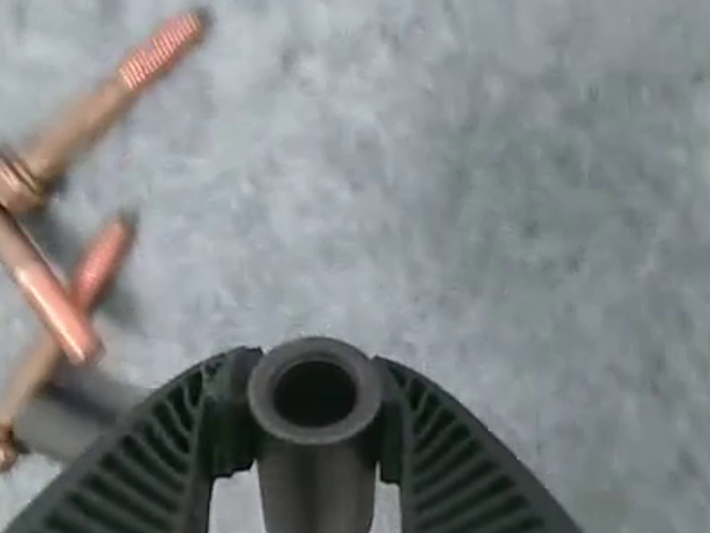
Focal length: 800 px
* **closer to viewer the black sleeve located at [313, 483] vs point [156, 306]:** the black sleeve located at [313, 483]
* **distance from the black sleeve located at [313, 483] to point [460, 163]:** 12.3 cm
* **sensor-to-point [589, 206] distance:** 20.7 cm
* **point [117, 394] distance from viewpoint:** 22.7 cm
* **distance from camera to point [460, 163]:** 21.5 cm
